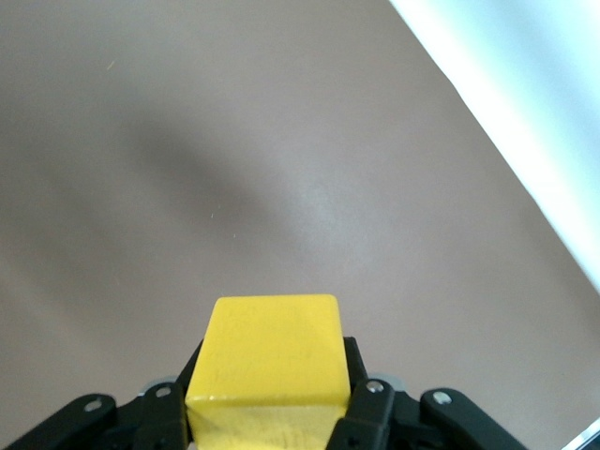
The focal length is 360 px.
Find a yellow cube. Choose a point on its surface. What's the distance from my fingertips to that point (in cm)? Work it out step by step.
Where the fingertips would meet: pixel (278, 358), depth ≈ 16.4 cm
Yellow cube: pixel (266, 361), depth ≈ 12.6 cm
Ahead = object depth - fingertip depth = 12.6 - 16.4 = -3.8 cm
Right of the fingertips ≈ -0.2 cm
Down from the fingertips ≈ -1.3 cm
Straight-line distance = sqrt(ahead^2 + right^2 + down^2) = sqrt((-3.8)^2 + (-0.2)^2 + (-1.3)^2) = 4.0 cm
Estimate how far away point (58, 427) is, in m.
0.10
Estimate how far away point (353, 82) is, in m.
0.46
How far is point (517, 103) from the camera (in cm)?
47.8
